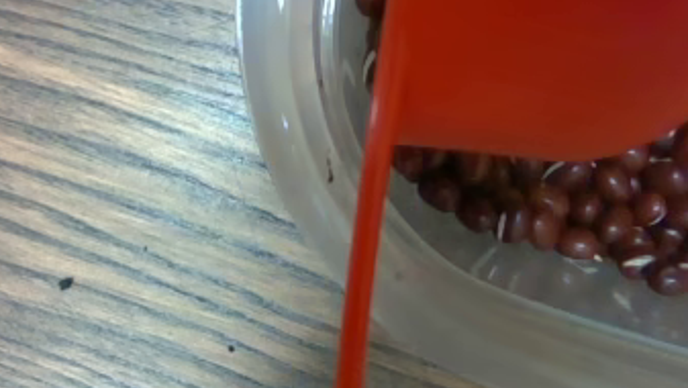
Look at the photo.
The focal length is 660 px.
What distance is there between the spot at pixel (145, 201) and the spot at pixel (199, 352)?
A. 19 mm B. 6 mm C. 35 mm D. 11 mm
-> C
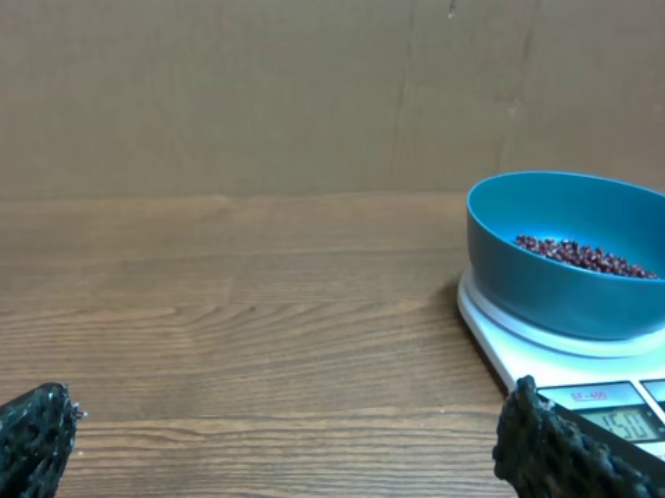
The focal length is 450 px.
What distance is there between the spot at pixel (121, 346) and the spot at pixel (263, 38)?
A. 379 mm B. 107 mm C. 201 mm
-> A
